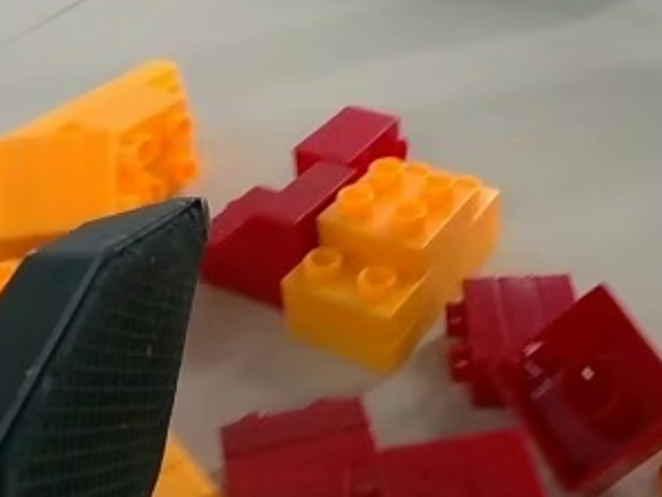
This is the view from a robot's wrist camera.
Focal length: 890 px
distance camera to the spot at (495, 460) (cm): 15
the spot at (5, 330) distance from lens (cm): 7
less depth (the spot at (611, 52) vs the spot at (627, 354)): spot at (627, 354)
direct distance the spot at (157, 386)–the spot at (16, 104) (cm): 28
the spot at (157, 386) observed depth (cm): 9
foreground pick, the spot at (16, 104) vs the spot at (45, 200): spot at (45, 200)
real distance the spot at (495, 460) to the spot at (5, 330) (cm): 10
